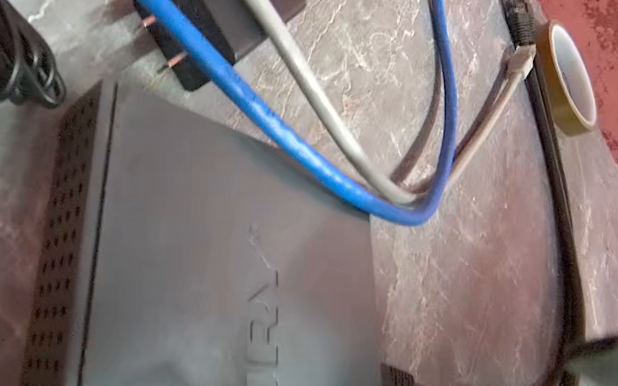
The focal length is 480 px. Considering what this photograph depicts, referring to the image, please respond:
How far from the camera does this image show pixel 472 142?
316mm

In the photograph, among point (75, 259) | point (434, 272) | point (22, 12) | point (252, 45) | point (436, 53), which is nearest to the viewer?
point (75, 259)

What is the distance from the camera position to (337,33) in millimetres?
237

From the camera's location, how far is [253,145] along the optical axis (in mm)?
139

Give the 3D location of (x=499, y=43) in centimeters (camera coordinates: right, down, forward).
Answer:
(13.3, -10.5, 40.4)

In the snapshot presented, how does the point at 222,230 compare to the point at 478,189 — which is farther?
the point at 478,189

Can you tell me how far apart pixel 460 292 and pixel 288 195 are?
15.2cm

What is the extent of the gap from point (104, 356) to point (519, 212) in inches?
12.28

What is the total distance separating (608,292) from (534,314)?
0.148m

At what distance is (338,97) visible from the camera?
0.743 feet

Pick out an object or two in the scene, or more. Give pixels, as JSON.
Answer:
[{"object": "tape roll", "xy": [572, 75]}]

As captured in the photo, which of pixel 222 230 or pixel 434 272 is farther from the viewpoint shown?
pixel 434 272

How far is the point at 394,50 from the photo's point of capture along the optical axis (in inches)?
10.90

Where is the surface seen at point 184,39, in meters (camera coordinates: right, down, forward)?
(-0.033, -0.038, 0.124)

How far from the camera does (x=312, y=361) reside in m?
0.140

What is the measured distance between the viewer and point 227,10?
142mm

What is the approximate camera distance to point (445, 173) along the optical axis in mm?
257

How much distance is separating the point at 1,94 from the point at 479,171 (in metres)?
0.277
